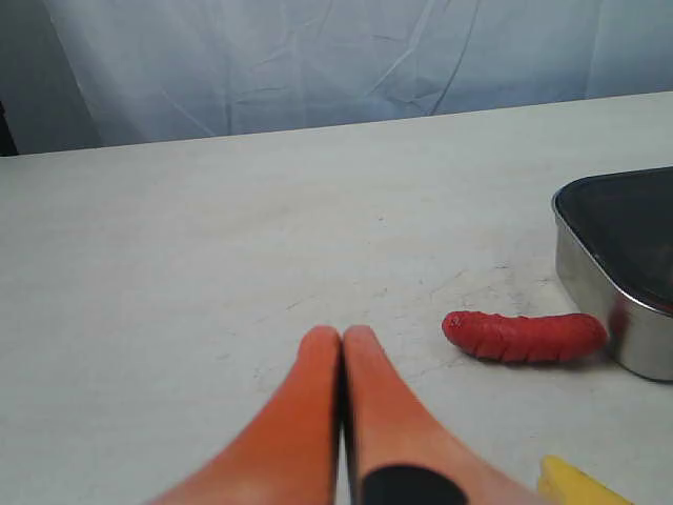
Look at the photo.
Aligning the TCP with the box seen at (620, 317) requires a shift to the right.
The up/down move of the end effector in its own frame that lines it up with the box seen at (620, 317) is 3.3 inches down.
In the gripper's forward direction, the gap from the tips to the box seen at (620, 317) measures 6.7 inches.
